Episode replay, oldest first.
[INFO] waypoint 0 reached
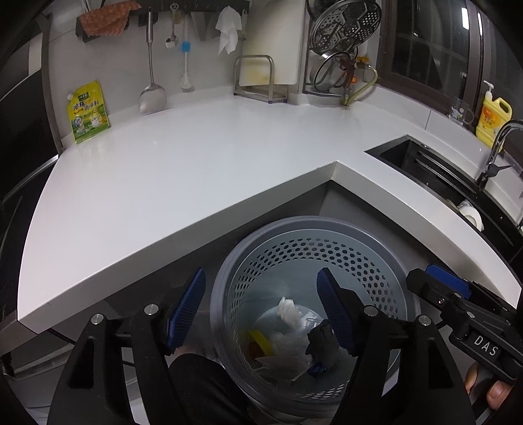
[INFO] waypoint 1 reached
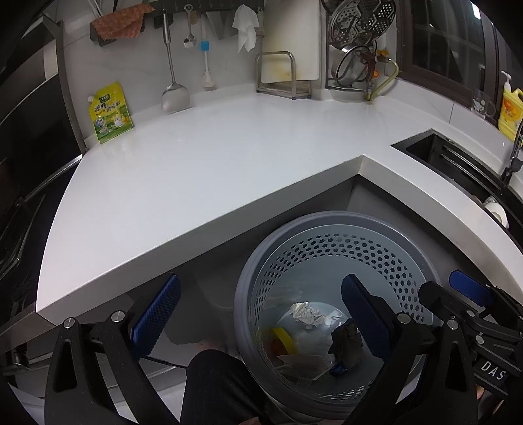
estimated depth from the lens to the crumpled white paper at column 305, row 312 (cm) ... 39.2
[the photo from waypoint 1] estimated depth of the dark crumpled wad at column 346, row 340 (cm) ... 28.4
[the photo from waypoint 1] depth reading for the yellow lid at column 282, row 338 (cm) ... 32.6
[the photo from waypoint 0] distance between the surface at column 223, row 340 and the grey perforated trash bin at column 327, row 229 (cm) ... 21.5
